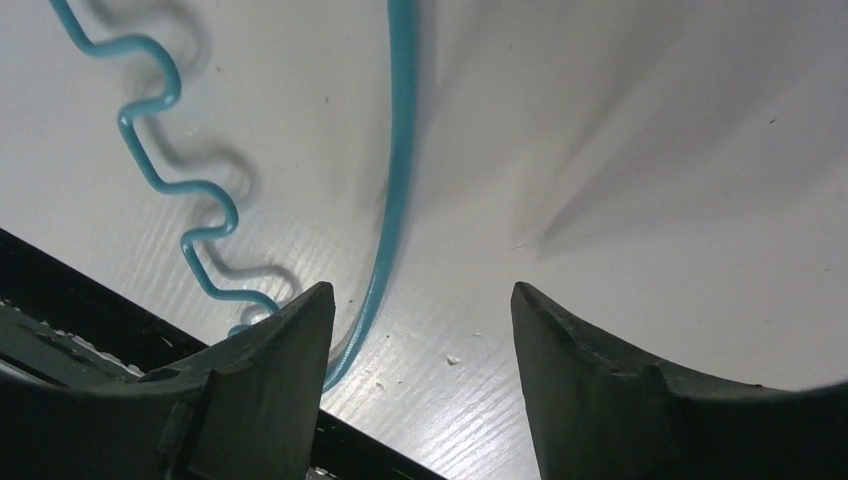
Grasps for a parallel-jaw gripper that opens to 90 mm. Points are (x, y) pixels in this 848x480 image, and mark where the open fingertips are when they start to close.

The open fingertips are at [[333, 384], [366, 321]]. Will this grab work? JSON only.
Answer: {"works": true}

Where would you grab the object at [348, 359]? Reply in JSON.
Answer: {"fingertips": [[329, 383], [369, 322]]}

